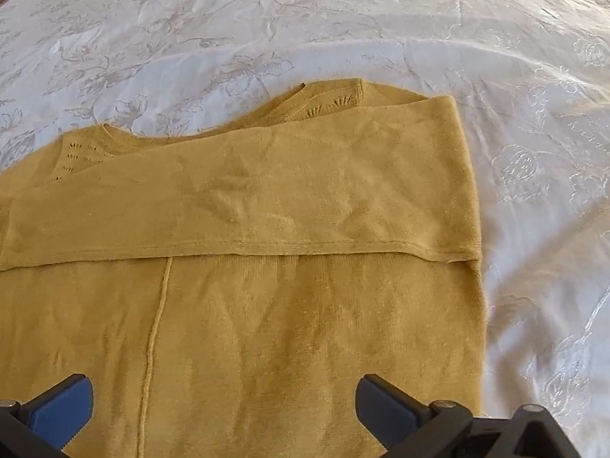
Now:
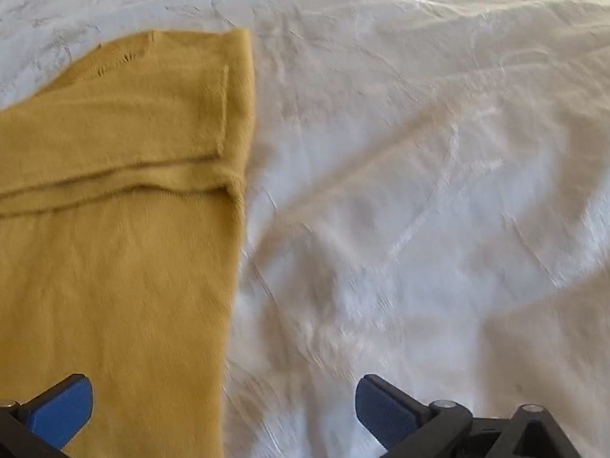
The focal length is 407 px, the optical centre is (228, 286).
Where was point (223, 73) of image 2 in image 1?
[442, 142]
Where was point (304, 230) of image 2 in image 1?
[529, 304]
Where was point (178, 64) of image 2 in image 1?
[396, 123]
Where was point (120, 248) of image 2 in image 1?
[387, 308]
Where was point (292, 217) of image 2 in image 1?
[517, 291]
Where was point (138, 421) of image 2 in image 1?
out of view
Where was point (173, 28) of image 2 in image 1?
[374, 79]
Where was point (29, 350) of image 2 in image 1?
[301, 400]
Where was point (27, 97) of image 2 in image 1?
[225, 126]
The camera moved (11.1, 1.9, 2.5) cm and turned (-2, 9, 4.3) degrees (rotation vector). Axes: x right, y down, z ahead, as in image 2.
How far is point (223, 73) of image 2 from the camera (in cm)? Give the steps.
In image 1: (442, 142)
Lens distortion: too large to triangulate
Depth: about 24.9 cm
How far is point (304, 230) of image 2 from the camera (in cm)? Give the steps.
In image 1: (529, 304)
Lens distortion: too large to triangulate
Depth: about 19.6 cm
